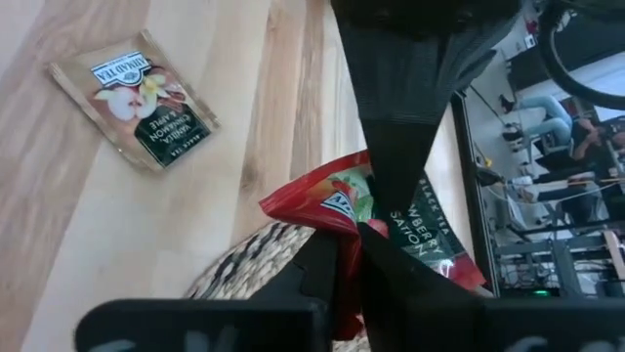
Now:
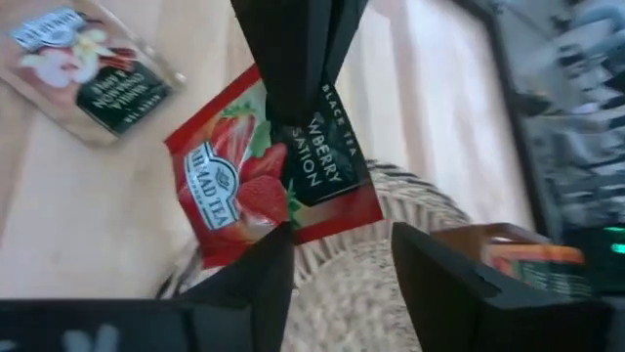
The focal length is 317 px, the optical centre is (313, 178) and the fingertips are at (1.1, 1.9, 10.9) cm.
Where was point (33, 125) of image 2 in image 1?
[98, 152]
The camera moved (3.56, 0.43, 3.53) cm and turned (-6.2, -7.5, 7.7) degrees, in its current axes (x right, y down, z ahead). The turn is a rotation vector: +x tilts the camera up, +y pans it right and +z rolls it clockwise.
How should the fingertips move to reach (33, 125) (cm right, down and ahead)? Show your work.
Match in image 1: (98, 152)
Lens distortion: small
Corrected for the turn = (98, 152) rotated by (6.2, 7.5, -7.7) degrees = (149, 145)
Parallax in x = 149 − 33 = 116 px
Pixels from centre = 149 − 313 = -164 px
Depth = (focal length × move right − pixels from centre × move ahead) ÷ parallax = (317 × 3.56 − (-164) × 3.53) ÷ 116 = (1128.52 − (-578.92)) ÷ 116 = 1707.44 ÷ 116 = 14.7 cm
Right of the camera = (x − centre x) × depth ÷ focal length = (33 − 313) × 14.7 ÷ 317 = -13.0 cm
Down from the camera = (y − centre y) × depth ÷ focal length = (125 − 178) × 14.7 ÷ 317 = -2.5 cm
Offset = (right, down, depth) − fingertips = (-13.0, -2.5, 14.7) − (1.1, 1.9, 10.9) = (-14.1, -4.4, 3.8) cm
Would closing now pinch that exact spot? no
